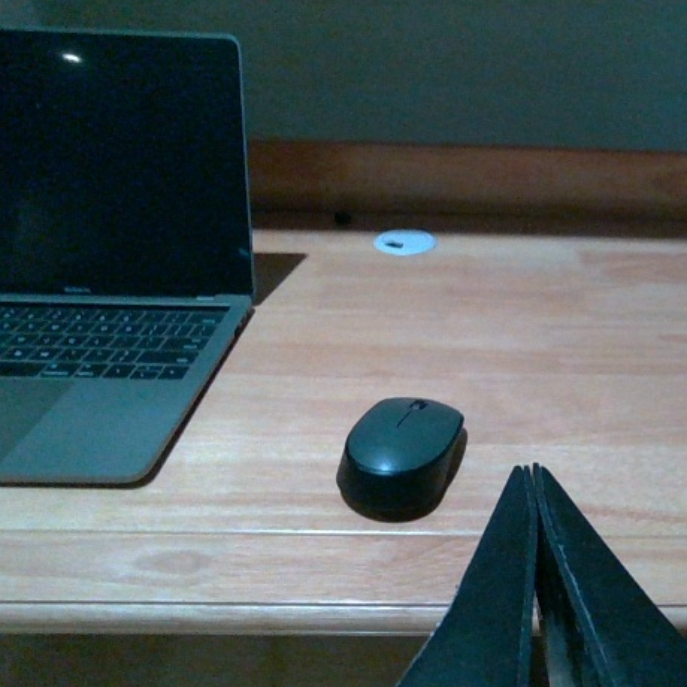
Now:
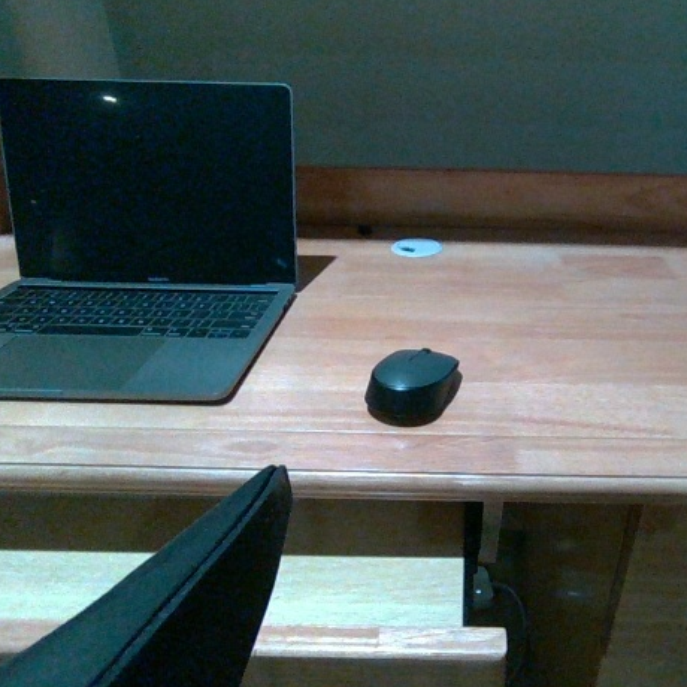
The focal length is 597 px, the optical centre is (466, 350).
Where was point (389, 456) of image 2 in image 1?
[370, 575]
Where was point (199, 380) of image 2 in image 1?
[109, 449]
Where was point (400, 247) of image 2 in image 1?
[385, 241]
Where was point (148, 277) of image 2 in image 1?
[64, 286]
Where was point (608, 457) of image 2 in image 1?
[676, 572]
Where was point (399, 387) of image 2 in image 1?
[383, 470]
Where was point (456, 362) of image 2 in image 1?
[459, 418]
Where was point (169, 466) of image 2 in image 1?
[49, 603]
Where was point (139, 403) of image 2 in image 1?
[24, 487]
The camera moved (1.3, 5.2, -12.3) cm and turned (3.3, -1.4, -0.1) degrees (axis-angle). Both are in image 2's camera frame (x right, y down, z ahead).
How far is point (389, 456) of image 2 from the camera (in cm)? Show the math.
Same point in image 1: (370, 575)
Lens distortion: small
With the camera's turn undone = (370, 575) rotated by (-3.3, 1.4, 0.1) degrees = (382, 614)
Parallax in y = 614 − 456 = 158 px
Pixels from centre = 614 − 350 = 264 px
Depth = (focal length × move down − pixels from centre × move ahead) / parallax = (597 × 5.2 − 264 × (-12.3)) / 158 = (3104.4 − (-3247.2)) / 158 = 6351.6 / 158 = 40.2 cm
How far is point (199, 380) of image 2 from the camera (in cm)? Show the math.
Same point in image 1: (109, 449)
Lens distortion: small
With the camera's turn undone = (109, 449) rotated by (-3.3, 1.4, 0.1) degrees = (124, 482)
Parallax in y = 482 − 380 = 102 px
Pixels from centre = 482 − 350 = 132 px
Depth = (focal length × move down − pixels from centre × move ahead) / parallax = (597 × 5.2 − 132 × (-12.3)) / 102 = (3104.4 − (-1623.6)) / 102 = 4728 / 102 = 46.4 cm
